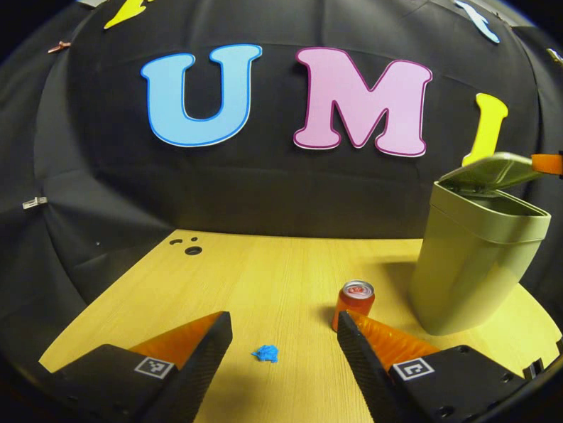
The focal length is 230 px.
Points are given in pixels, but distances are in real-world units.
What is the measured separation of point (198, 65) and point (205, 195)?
426mm

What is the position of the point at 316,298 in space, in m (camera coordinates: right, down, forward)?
(0.076, 0.212, 0.454)

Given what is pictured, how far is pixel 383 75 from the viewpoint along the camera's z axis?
44.5cm

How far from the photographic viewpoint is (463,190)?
0.35 meters

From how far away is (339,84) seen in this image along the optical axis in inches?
18.46

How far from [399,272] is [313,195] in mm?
341

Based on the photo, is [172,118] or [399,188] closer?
[172,118]

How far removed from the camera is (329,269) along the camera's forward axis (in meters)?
0.56

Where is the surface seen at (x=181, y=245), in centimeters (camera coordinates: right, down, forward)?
(-31.2, 11.9, 65.3)

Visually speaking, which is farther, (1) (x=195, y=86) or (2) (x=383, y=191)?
(2) (x=383, y=191)

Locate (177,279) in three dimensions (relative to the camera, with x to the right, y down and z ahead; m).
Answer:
(-0.256, 0.188, 0.491)

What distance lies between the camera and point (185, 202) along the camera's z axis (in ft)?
2.14

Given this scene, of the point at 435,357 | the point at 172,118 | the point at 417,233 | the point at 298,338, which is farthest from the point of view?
the point at 417,233

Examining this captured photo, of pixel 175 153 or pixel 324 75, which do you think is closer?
pixel 324 75

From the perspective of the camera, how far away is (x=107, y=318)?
1.045 ft

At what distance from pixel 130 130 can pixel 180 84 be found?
0.22 m

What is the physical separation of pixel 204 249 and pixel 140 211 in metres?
0.28

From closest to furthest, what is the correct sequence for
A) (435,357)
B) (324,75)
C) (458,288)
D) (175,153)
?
(435,357), (458,288), (324,75), (175,153)

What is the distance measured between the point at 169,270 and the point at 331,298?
41.0cm

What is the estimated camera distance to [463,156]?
0.49 metres

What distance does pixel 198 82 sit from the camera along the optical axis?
47.4cm

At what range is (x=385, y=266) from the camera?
0.56 m

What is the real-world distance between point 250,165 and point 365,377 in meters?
0.57
